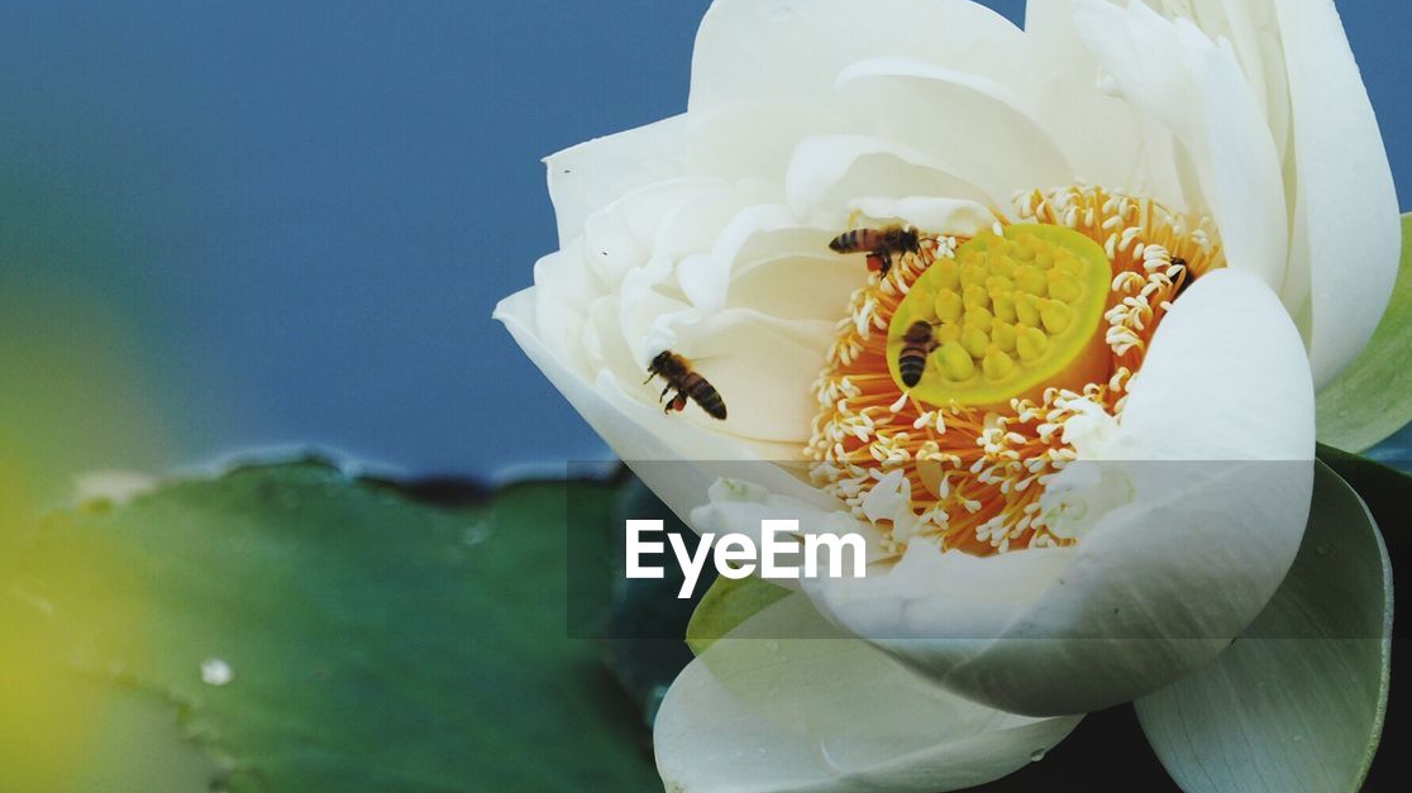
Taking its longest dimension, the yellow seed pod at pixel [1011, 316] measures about 3 cm.
